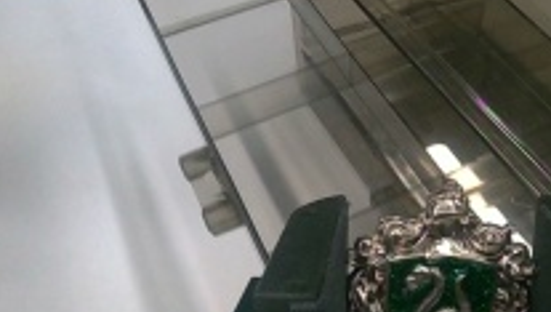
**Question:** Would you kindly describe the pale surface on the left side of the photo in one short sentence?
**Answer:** It is a plain, whitish surface with soft, blurry shadows across it.

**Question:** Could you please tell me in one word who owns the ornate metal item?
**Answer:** Unknown

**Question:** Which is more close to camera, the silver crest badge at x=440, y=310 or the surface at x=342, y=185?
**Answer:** The silver crest badge at x=440, y=310

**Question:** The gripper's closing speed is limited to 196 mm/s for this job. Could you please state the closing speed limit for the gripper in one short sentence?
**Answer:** The gripper's closing speed is limited to 196 mm/s.

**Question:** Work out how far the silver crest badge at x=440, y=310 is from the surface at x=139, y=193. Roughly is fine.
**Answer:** 250 mm

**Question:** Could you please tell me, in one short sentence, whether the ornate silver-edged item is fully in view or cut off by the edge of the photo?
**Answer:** It is cut off by the bottom edge of the photo.

